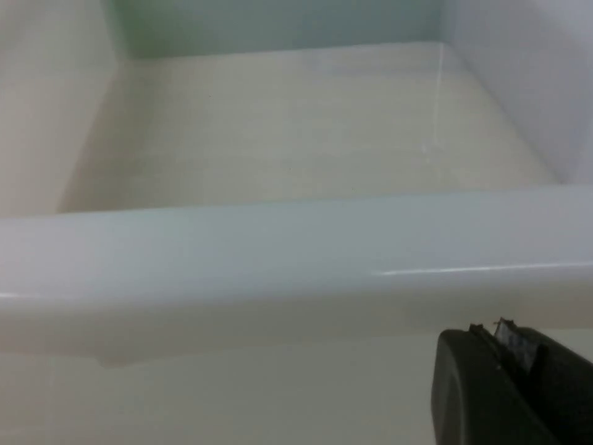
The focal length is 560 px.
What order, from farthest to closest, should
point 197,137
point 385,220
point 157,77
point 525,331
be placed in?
point 157,77 > point 197,137 > point 385,220 > point 525,331

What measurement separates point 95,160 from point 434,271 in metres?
0.359

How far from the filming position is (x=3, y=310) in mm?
125

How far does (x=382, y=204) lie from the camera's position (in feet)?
0.457

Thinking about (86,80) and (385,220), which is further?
(86,80)

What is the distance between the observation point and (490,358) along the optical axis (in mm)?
101

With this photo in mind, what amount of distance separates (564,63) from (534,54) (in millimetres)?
44

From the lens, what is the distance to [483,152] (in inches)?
16.78

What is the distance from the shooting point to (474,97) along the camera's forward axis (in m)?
0.496

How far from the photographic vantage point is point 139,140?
1.480ft

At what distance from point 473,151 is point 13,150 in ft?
1.040

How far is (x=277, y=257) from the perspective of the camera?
129 millimetres

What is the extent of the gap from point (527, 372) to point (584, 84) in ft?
1.065

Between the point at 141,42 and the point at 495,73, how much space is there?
1.145 ft

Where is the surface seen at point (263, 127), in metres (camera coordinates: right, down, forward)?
(-0.028, -0.079, 0.464)

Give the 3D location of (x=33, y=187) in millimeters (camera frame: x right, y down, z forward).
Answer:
(-166, -22, 347)

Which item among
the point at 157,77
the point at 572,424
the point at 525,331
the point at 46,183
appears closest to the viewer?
the point at 572,424

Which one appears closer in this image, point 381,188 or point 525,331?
point 525,331

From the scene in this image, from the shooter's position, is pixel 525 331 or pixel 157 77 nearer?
pixel 525 331

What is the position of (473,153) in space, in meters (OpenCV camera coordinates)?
(0.132, -0.052, 0.425)

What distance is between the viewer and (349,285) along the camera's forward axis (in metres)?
0.126

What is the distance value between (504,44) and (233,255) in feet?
1.379

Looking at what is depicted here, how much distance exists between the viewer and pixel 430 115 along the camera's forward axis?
47.3cm
